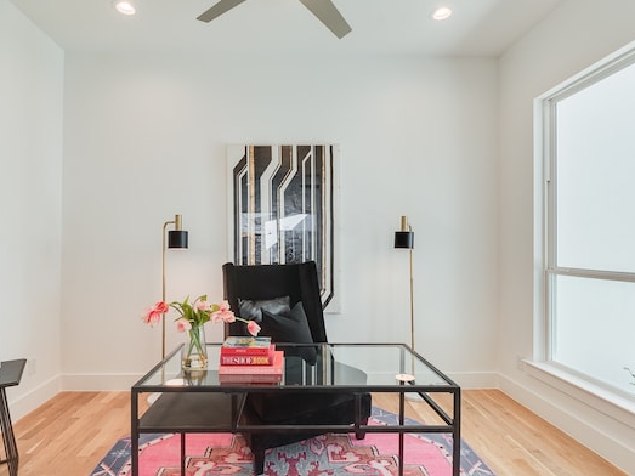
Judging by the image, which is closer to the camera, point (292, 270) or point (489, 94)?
point (292, 270)

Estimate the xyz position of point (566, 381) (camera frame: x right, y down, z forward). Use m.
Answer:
(1.64, 0.95, 2.75)

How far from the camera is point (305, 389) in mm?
1579

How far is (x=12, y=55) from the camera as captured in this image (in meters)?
2.64

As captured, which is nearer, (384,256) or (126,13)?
(126,13)

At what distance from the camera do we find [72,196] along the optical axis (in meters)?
3.28

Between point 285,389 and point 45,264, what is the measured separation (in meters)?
2.56

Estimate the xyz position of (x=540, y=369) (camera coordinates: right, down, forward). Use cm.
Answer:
(161, 96, 300)

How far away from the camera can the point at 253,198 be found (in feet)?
11.0

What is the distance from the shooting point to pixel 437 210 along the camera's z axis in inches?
141

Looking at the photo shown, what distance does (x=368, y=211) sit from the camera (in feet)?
11.5

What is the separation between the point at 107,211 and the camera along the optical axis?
130 inches

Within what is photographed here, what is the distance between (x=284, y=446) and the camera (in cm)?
237

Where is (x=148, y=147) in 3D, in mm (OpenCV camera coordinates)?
(-1470, -786, 3358)

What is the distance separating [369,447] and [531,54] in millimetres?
3097

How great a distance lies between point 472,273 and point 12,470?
11.3 feet

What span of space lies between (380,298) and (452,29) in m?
2.21

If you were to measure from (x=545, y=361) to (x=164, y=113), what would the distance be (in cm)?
367

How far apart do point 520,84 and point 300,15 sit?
6.09ft

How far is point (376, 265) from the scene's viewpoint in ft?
11.6

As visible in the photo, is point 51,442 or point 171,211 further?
point 171,211
